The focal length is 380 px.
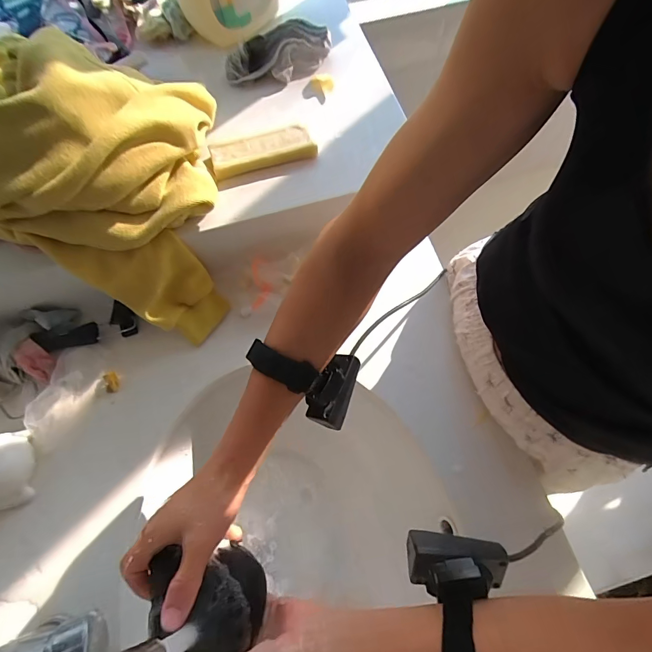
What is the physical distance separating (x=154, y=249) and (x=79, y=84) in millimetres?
164

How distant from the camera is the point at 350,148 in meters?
0.489

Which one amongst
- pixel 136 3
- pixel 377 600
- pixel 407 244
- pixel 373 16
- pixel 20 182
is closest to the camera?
pixel 407 244

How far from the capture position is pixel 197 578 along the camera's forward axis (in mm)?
288

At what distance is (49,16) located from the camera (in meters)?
0.565

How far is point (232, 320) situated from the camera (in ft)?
1.657

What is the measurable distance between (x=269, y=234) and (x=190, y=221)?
0.094 m

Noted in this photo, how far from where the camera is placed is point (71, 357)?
0.479 metres

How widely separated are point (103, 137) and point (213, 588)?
0.404 m

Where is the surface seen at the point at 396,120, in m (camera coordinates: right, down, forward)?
(0.093, -0.271, 0.500)

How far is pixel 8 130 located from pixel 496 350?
1.659 ft

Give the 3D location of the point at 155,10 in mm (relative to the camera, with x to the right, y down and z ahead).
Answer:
(-270, -499, 600)

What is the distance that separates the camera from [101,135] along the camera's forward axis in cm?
35.5

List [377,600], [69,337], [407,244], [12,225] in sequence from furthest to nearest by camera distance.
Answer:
[69,337]
[377,600]
[12,225]
[407,244]

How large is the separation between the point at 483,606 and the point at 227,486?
202 mm

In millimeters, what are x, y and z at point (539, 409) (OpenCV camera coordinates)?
(209, 82, 371)

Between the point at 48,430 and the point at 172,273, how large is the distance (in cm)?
23.3

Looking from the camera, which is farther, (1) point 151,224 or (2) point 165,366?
(2) point 165,366

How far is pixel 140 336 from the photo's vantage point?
50.3 centimetres

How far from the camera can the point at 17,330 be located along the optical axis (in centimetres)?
48.3

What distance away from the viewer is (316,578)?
1.517 ft

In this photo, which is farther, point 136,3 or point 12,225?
point 136,3

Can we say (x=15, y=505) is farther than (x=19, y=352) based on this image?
No
